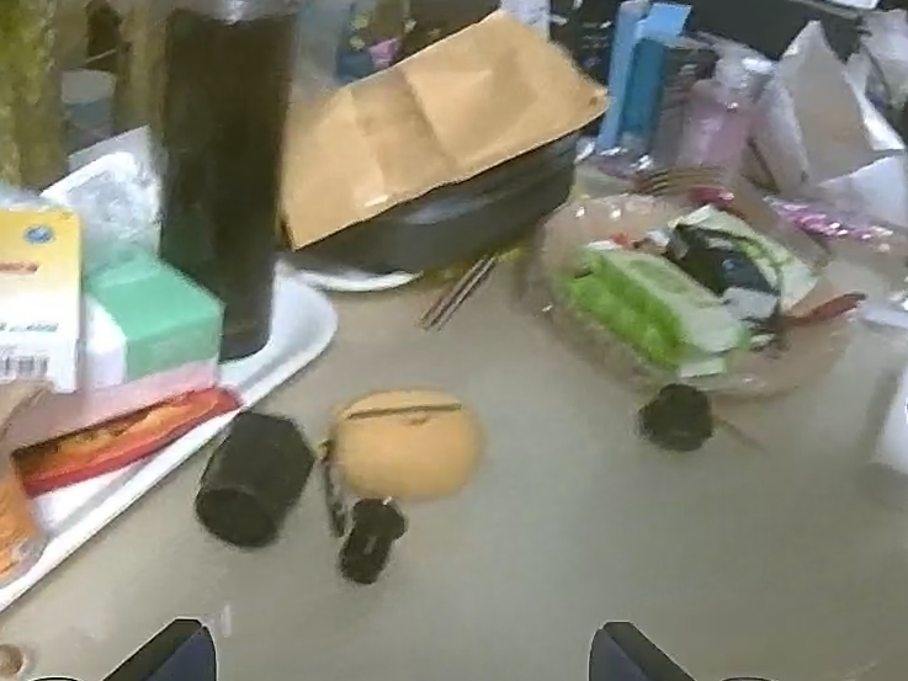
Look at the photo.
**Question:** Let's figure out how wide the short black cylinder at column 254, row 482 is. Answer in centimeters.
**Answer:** 4.1 centimeters

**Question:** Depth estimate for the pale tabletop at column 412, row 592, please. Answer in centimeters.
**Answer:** 38.1 centimeters

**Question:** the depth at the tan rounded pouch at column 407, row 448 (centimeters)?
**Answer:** 40.2 centimeters

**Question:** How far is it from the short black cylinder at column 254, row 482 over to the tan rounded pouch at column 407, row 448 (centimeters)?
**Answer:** 7.1 centimeters

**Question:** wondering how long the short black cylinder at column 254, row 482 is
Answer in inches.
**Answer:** 2.4 inches

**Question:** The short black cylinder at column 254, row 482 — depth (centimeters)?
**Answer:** 36.9 centimeters

